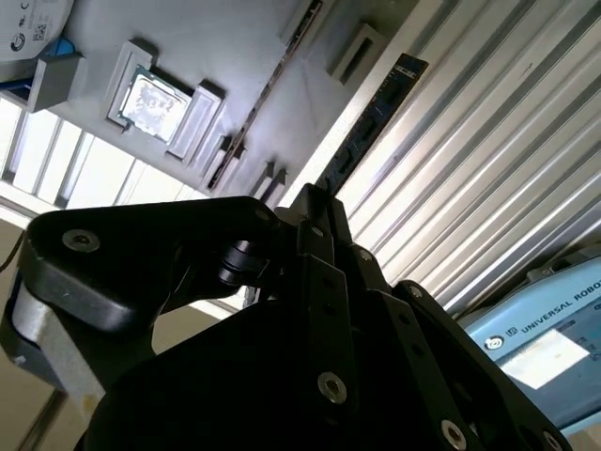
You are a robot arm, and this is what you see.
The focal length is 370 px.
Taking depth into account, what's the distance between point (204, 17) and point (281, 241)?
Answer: 18.0 cm.
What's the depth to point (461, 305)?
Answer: 35.1 cm.
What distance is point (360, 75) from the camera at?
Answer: 24.4 cm.
